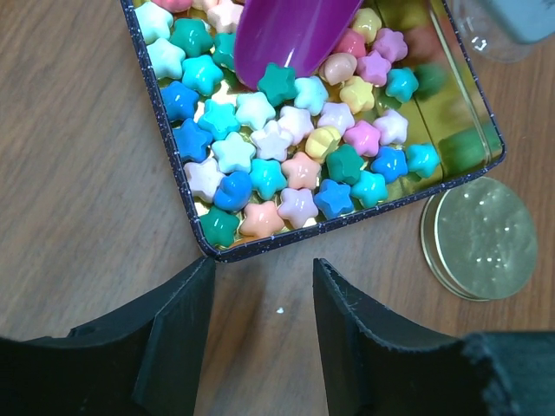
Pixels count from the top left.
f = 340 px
- Distance from camera to point (x=322, y=341): does it exceed 2 inches?
- Yes.
- Distance from camera to point (x=149, y=124): does it exceed 3 inches?
- Yes.
- Distance from camera to point (x=277, y=16): does it exceed 20 inches?
- No.
- Distance from camera to point (x=133, y=295): does it exceed 2.8 inches?
- Yes.
- Distance from camera to point (x=164, y=98): does it exceed 20 inches?
- No.
